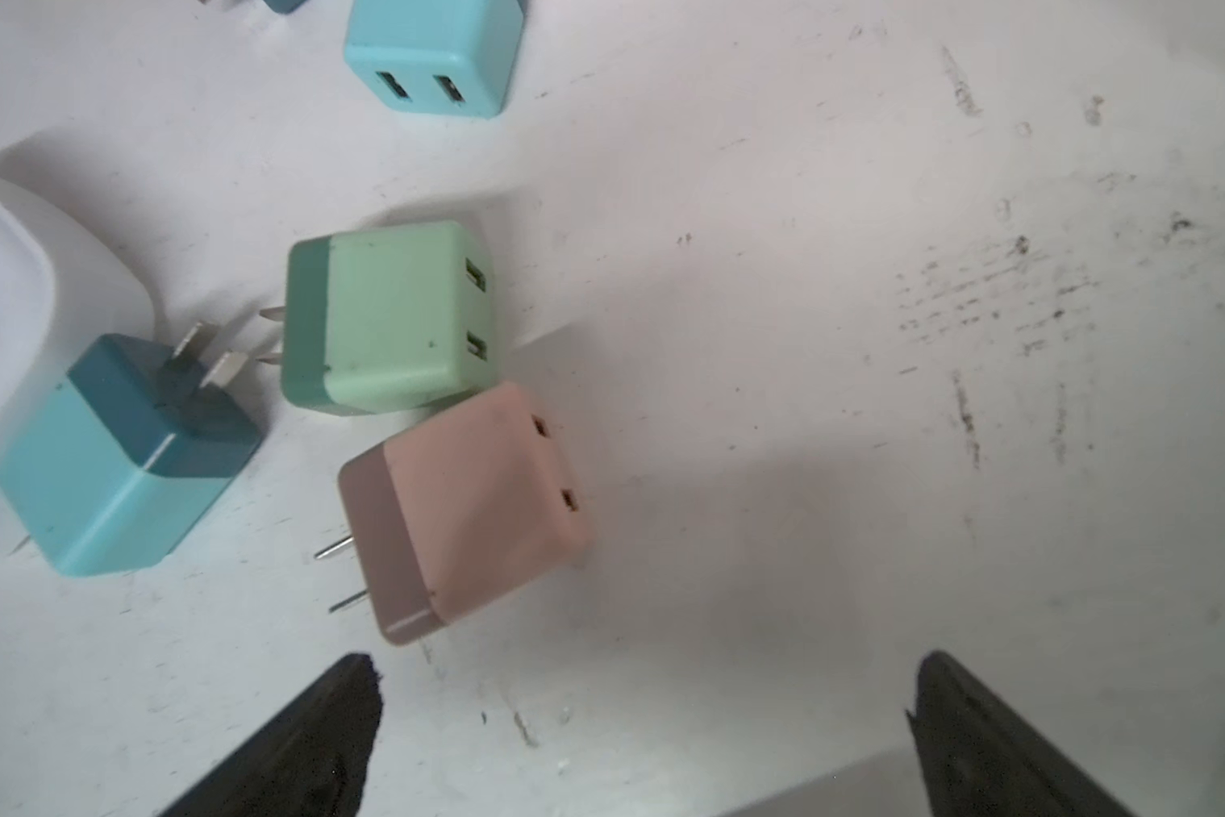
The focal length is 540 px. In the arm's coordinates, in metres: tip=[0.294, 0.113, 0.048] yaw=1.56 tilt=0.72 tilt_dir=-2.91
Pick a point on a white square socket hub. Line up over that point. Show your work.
White square socket hub: pixel (0, 288)
Where the gripper would land: (672, 629)
Error right in the image: about -0.171 m
Error up in the image: about 0.080 m
Image right, in the arm's axes = (cos(yaw), sin(yaw)) = (cos(1.56), sin(1.56)) = (0.011, 1.000)
Image up, in the arm's axes = (-sin(yaw), cos(yaw)) = (-1.000, 0.011)
Move = error right * image right + error up * image up = -0.171 * (0.011, 1.000) + 0.080 * (-1.000, 0.011) = (-0.082, -0.170) m
Target = tip + move = (0.294, 0.113) + (-0.082, -0.170) = (0.212, -0.057) m
Length of the move = sqrt((-0.082)^2 + (-0.170)^2) = 0.189 m
Lined up before moving (within 0.02 m)? 0.189 >= 0.02, so no
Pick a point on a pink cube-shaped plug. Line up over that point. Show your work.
Pink cube-shaped plug: pixel (463, 493)
Where the gripper would land: (672, 629)
Error right in the image: about -0.042 m
Error up in the image: about 0.031 m
Image right, in the arm's axes = (cos(yaw), sin(yaw)) = (cos(1.56), sin(1.56)) = (0.011, 1.000)
Image up, in the arm's axes = (-sin(yaw), cos(yaw)) = (-1.000, 0.011)
Move = error right * image right + error up * image up = -0.042 * (0.011, 1.000) + 0.031 * (-1.000, 0.011) = (-0.031, -0.042) m
Target = tip + move = (0.294, 0.113) + (-0.031, -0.042) = (0.263, 0.071) m
Length of the move = sqrt((-0.031)^2 + (-0.042)^2) = 0.052 m
Lined up before moving (within 0.02 m)? 0.052 >= 0.02, so no
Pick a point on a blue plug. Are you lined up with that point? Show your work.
Blue plug: pixel (435, 22)
Where the gripper would land: (672, 629)
Error right in the image: about -0.058 m
Error up in the image: about 0.145 m
Image right, in the arm's axes = (cos(yaw), sin(yaw)) = (cos(1.56), sin(1.56)) = (0.011, 1.000)
Image up, in the arm's axes = (-sin(yaw), cos(yaw)) = (-1.000, 0.011)
Move = error right * image right + error up * image up = -0.058 * (0.011, 1.000) + 0.145 * (-1.000, 0.011) = (-0.146, -0.056) m
Target = tip + move = (0.294, 0.113) + (-0.146, -0.056) = (0.148, 0.057) m
Length of the move = sqrt((-0.146)^2 + (-0.056)^2) = 0.156 m
Lined up (within 0.02 m)? 0.156 >= 0.02, so no
